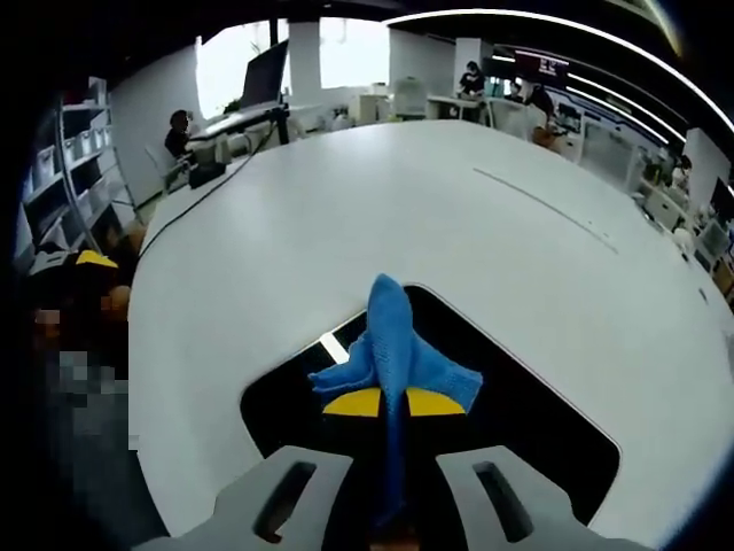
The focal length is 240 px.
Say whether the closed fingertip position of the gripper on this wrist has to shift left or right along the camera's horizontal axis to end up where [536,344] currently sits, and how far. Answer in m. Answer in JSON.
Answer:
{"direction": "right", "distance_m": 0.102}

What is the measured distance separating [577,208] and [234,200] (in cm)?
58.8

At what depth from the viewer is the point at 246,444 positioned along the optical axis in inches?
4.03

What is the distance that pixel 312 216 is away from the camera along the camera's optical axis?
26.6 centimetres

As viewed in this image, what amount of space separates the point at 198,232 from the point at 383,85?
445.9cm

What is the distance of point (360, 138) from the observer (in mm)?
540

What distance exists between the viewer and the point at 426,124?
0.73m

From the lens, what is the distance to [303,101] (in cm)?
357.2

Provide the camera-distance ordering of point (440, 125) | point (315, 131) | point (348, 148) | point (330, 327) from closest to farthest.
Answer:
point (330, 327) < point (348, 148) < point (440, 125) < point (315, 131)

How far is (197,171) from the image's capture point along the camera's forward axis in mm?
406

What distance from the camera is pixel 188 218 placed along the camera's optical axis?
294mm

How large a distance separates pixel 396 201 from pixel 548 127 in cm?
221.9

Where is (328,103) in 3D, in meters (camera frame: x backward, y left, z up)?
(-3.820, 1.066, 3.540)

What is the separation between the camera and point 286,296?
18.2 centimetres

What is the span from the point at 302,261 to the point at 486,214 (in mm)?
221

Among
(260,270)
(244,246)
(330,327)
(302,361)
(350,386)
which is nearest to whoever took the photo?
(350,386)

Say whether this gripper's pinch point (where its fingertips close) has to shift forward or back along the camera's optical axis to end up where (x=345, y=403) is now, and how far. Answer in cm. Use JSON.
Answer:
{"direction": "back", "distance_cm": 3.9}

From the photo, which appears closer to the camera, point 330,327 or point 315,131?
point 330,327

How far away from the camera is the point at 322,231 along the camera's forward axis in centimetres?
24.2

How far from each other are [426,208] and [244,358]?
0.24 m

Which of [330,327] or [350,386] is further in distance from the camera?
[330,327]

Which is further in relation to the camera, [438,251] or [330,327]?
[438,251]

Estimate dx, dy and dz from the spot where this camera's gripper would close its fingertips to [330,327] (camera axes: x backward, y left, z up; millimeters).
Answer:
(-35, 46, 23)

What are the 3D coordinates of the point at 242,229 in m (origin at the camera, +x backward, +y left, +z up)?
(-0.255, 0.169, 0.063)

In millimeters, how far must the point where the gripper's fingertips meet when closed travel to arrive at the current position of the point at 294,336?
80

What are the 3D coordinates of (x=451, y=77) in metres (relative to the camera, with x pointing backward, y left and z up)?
(-4.329, -1.752, 5.142)

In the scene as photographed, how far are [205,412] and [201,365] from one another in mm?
38
